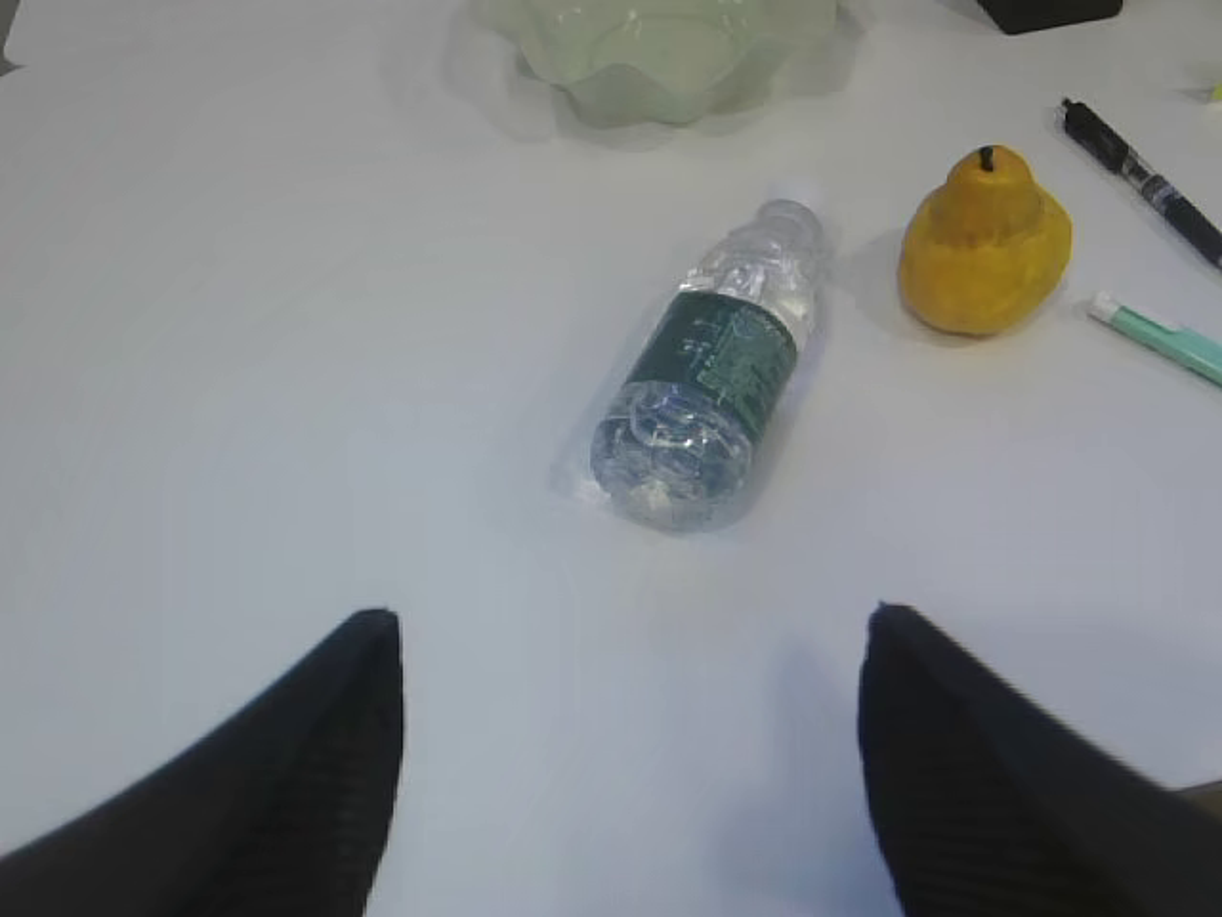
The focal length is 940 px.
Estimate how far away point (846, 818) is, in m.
0.31
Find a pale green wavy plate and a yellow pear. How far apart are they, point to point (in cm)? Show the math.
Pale green wavy plate: pixel (650, 46), depth ~ 58.3 cm
Yellow pear: pixel (984, 247), depth ~ 38.6 cm
Gap in the image plane ~ 20.6 cm
Depth gap = 58.3 - 38.6 = 19.7 cm
Straight-line distance = sqrt(gap in the image plane**2 + depth gap**2) = sqrt(20.6**2 + 19.7**2) = 28.5 cm
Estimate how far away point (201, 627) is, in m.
0.37
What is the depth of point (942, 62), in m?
0.56
